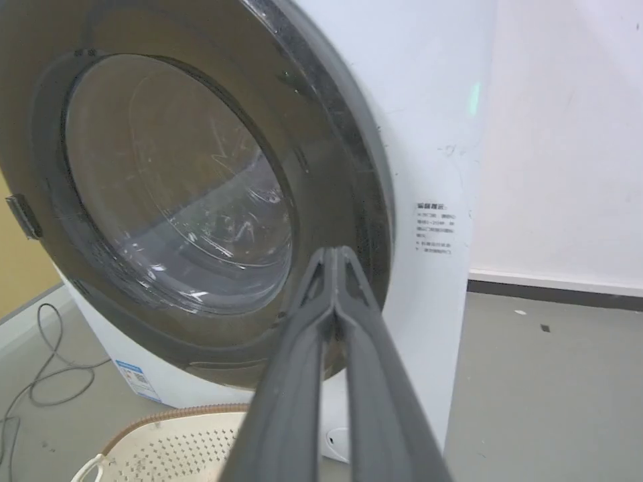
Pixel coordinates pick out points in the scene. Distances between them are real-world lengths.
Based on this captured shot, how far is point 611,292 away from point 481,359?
0.36m

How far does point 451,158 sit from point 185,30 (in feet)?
0.69

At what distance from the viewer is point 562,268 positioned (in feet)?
2.47

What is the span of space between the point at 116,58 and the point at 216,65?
0.12 m

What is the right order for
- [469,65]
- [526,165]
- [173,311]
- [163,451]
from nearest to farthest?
1. [469,65]
2. [173,311]
3. [163,451]
4. [526,165]

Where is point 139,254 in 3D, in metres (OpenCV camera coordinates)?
(-0.252, 0.018, 0.456)

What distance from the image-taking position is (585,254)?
0.72 m

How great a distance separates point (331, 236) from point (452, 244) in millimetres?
101

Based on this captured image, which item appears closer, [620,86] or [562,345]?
[620,86]

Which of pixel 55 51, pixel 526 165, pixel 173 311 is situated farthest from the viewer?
pixel 526 165

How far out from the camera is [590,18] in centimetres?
52.0

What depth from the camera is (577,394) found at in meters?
0.59

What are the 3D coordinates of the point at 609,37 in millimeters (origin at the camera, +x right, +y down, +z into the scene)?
(495, -351, 525)

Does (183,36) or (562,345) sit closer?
(183,36)

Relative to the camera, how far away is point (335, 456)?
0.52 metres

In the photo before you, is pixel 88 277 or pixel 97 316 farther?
pixel 97 316

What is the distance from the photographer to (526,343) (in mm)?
709

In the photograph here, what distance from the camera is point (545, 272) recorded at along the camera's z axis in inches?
30.39

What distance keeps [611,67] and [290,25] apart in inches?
25.98

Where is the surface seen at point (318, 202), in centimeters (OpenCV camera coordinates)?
(-0.2, -3.0, 25.6)

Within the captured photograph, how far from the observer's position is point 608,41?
1.730 feet

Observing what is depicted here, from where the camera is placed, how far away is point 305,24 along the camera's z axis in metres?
0.21

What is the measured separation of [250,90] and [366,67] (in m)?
0.08
